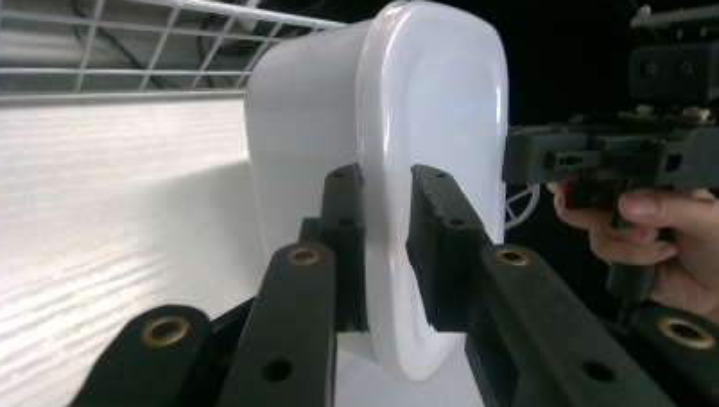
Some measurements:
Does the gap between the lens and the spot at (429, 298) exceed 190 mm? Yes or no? No
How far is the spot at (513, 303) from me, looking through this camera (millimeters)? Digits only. 61
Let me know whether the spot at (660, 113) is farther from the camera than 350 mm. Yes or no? No
